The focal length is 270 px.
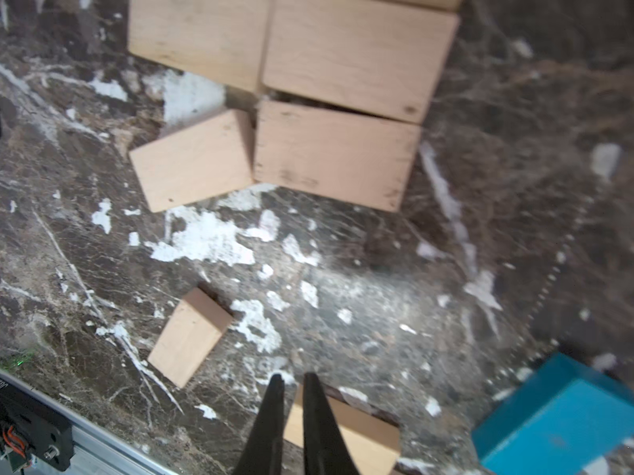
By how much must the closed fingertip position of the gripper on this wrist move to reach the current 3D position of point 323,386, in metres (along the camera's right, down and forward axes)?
(0.012, 0.031, 0.063)

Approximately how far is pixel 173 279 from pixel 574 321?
0.648 ft

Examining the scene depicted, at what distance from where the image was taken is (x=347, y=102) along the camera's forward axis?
97 mm

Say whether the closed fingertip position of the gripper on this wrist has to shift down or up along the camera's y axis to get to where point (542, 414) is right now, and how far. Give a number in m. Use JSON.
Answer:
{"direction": "down", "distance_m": 0.017}

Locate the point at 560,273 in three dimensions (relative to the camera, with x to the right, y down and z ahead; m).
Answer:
(0.096, 0.013, 0.116)

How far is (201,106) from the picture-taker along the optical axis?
0.402ft

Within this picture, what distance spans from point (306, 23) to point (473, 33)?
5.7 cm

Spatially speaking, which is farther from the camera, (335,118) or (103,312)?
(103,312)

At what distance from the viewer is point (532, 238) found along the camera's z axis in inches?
4.48

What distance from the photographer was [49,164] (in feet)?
0.49

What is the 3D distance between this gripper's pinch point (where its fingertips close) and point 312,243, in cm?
6.2

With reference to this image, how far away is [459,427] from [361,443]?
0.171 ft

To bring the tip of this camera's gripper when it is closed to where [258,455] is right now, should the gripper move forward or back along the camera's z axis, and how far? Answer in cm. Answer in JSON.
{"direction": "back", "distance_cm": 3.4}

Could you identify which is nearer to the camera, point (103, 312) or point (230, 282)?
point (230, 282)

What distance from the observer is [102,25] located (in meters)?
0.12

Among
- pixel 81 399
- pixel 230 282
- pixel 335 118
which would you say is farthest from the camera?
pixel 81 399

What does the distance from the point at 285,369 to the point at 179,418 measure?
0.364ft

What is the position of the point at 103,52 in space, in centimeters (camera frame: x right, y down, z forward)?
(-10.6, -8.6, 12.2)

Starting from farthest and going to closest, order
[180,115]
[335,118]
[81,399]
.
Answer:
[81,399]
[180,115]
[335,118]

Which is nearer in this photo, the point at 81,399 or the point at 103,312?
the point at 103,312

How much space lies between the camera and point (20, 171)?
0.15m

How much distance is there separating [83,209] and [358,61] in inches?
7.00

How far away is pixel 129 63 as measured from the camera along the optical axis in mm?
122

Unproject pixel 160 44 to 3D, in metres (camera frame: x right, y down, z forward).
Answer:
(-0.064, -0.073, 0.102)

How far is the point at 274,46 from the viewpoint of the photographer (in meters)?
0.10

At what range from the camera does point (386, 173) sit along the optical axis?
0.333 feet

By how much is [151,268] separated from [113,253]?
3.0 centimetres
